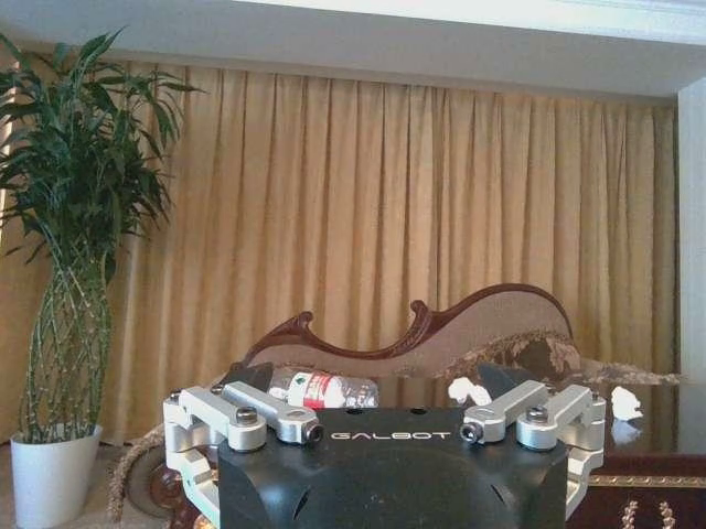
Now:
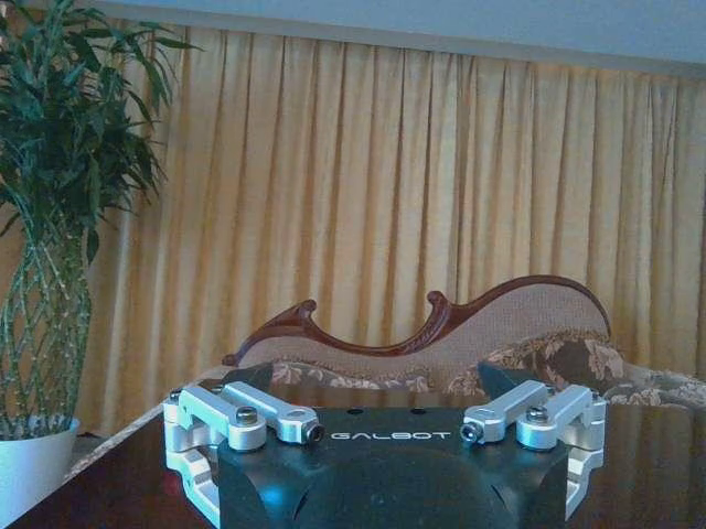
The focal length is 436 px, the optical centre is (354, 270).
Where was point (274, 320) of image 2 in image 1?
[275, 330]
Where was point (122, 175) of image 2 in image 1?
[134, 204]
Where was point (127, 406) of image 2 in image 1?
[138, 415]
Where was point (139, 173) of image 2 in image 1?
[150, 202]
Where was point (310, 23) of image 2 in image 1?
[299, 64]
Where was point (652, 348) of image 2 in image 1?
[613, 346]
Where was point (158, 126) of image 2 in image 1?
[166, 160]
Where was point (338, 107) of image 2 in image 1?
[325, 136]
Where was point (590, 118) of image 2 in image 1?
[551, 142]
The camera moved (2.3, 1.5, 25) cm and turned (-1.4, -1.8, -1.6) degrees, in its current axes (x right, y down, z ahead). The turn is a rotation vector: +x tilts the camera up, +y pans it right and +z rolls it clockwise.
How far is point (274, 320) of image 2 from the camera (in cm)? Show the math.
Match in image 1: (275, 330)
Lens distortion: small
With the camera's turn undone = (275, 330) rotated by (1.4, 1.8, 1.6) degrees = (288, 317)
Shift in x = 288 - 274 = 14 px
Pixels from centre = 288 - 354 = -66 px
Depth = (focal length * move right - pixels from centre * move ahead) / shift = (436 * 2.3 - (-66) * 25) / 14 = (1002.8 - (-1650)) / 14 = 2652.8 / 14 = 189.5 cm
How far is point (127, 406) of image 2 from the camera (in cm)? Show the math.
Match in image 1: (138, 415)
Lens distortion: small
With the camera's turn undone = (138, 415) rotated by (1.4, 1.8, 1.6) degrees = (153, 395)
Shift in x = 153 - 127 = 26 px
Pixels from centre = 153 - 354 = -201 px
Depth = (focal length * move right - pixels from centre * move ahead) / shift = (436 * 2.3 - (-201) * 25) / 26 = (1002.8 - (-5025)) / 26 = 6027.8 / 26 = 231.8 cm
